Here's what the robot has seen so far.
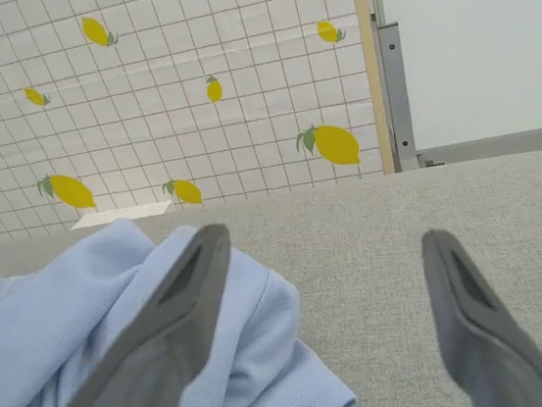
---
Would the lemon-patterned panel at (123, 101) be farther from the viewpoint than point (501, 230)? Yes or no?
yes

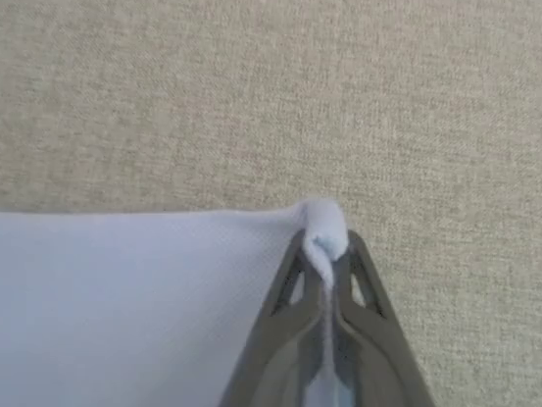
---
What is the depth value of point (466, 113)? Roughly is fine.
0.15 meters

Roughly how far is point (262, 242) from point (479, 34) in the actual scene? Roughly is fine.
0.11 meters

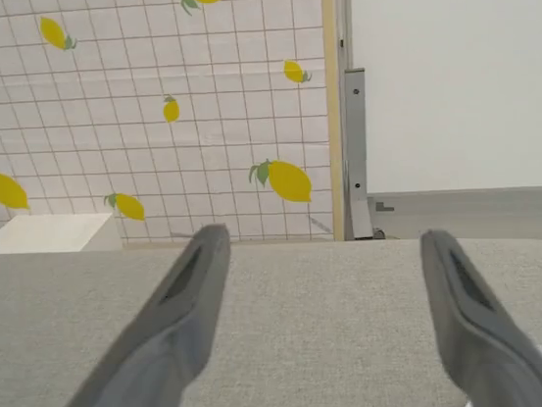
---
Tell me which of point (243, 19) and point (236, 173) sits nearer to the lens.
point (243, 19)

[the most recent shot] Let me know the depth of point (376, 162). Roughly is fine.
1.11 meters

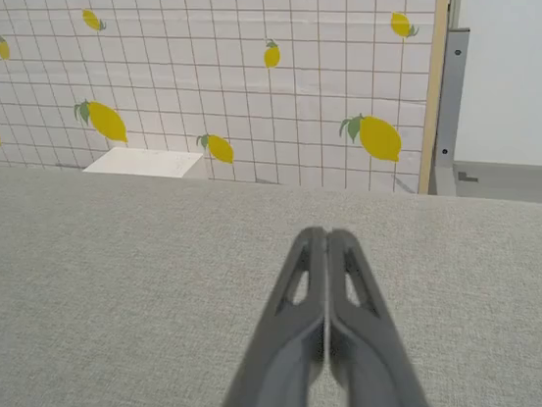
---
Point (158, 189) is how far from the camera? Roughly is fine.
0.48 meters

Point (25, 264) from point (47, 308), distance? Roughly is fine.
0.06 meters

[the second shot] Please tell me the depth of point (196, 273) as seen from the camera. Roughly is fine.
0.13 meters

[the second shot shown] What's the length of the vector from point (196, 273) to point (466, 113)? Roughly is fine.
0.10 meters

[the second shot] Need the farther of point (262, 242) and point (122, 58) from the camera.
point (122, 58)

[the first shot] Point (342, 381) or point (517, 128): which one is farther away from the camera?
point (517, 128)

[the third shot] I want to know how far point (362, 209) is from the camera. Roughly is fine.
1.06 meters

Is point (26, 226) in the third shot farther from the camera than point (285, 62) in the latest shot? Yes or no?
yes

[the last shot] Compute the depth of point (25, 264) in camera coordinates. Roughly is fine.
0.38 meters

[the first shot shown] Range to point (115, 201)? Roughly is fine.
1.10 meters

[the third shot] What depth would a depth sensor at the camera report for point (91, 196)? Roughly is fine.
1.03 meters

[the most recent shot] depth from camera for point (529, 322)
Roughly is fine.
0.29 meters

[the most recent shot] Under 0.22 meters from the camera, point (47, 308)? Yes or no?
no

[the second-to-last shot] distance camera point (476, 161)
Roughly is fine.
1.08 meters

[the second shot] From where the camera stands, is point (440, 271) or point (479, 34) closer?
point (440, 271)

